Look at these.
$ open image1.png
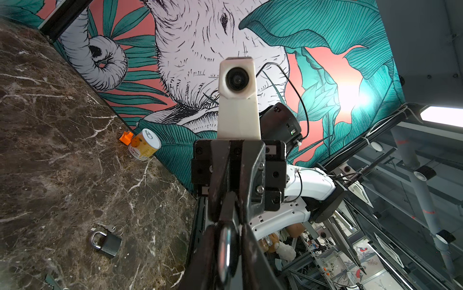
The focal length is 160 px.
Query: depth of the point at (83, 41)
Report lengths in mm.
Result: Its depth is about 558 mm.
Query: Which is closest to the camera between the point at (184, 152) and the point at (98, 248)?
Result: The point at (98, 248).
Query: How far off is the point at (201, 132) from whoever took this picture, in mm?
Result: About 670 mm from the camera.
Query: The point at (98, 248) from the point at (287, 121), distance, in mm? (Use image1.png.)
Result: 369 mm
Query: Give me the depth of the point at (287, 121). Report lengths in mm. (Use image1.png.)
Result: Looks like 235 mm.
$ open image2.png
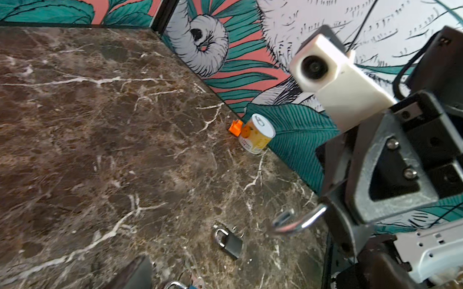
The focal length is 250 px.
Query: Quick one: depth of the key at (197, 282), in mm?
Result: 364 mm, roughly.
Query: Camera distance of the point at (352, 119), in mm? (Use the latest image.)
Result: It's 200 mm away.
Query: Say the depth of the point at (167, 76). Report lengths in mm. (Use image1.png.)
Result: About 605 mm.
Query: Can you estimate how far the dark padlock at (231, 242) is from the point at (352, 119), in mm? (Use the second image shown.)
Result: That's roughly 294 mm.
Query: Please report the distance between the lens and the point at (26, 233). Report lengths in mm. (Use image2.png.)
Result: I'd say 299 mm.
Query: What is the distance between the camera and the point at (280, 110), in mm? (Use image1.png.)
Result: 247 mm.
